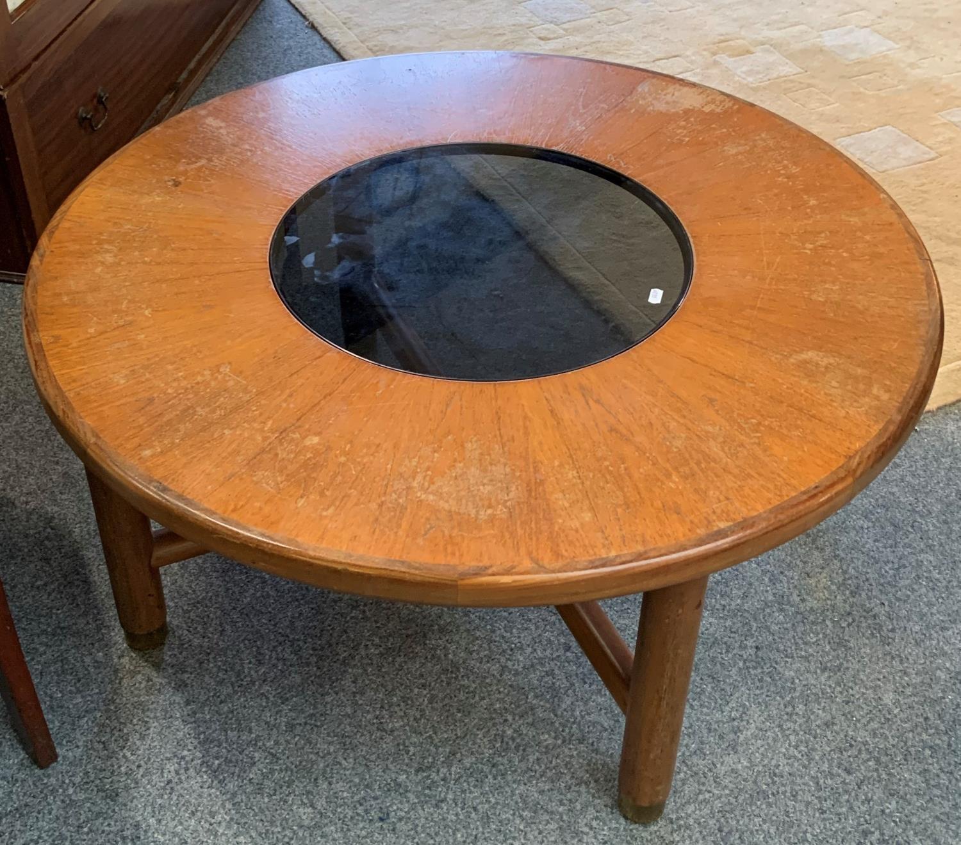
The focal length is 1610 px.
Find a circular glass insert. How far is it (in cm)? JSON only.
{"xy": [480, 261], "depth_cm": 190.2}
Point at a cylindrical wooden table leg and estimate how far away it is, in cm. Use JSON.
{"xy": [658, 697], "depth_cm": 179.1}
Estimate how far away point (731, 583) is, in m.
2.19
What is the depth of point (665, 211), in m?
1.94
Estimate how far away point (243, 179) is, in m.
1.98
